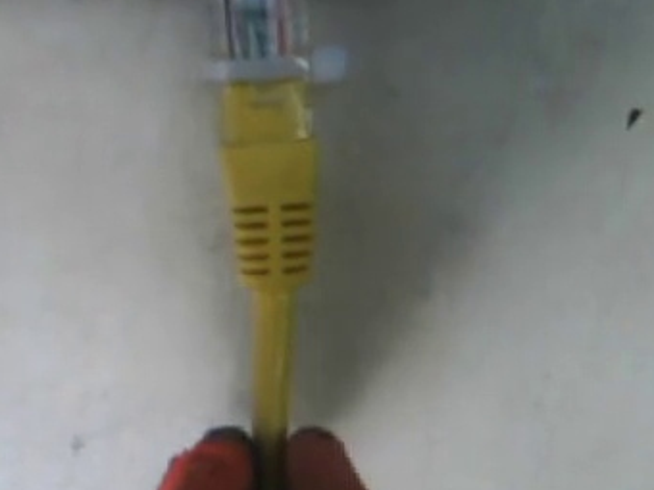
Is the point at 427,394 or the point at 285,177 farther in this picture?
the point at 427,394

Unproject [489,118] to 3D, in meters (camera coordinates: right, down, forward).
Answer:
(0.022, -0.017, 0.130)

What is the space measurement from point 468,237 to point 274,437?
0.04 meters

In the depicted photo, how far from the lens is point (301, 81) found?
108 mm

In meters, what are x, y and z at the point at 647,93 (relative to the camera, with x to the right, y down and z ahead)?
(0.043, -0.021, 0.133)

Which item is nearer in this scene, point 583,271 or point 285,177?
point 285,177

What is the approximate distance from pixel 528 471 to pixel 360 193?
50mm

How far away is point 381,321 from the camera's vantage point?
135 millimetres

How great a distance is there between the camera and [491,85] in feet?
0.42

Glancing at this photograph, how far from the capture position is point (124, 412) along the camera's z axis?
13.2cm

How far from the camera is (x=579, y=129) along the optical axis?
133 millimetres

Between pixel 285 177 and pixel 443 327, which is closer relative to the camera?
pixel 285 177

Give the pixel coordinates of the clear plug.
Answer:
[260,10]

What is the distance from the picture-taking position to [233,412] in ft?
0.44

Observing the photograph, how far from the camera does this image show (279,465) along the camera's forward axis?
10.6 cm

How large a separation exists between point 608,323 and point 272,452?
5.7 centimetres

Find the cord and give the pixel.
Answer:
(274, 210)

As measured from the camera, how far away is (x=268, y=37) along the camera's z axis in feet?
0.35
